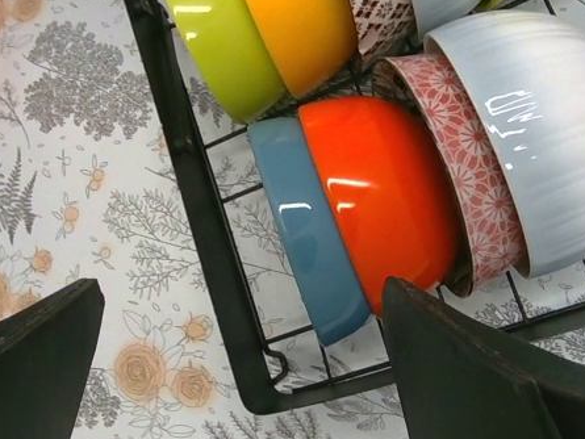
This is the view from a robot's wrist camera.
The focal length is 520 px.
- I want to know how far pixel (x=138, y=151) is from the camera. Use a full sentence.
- The camera is separated from pixel (x=138, y=151) by 365 mm.
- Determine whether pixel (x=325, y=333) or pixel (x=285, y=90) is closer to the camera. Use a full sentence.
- Of pixel (x=325, y=333) and pixel (x=285, y=90), nearest the camera position is pixel (x=325, y=333).
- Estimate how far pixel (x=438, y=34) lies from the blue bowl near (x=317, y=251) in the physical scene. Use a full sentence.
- Measured point to point, the blue bowl near (x=317, y=251) and pixel (x=438, y=34) are 100 mm apart.
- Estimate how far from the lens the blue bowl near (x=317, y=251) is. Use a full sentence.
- The image puts the blue bowl near (x=317, y=251) at a depth of 207 mm.
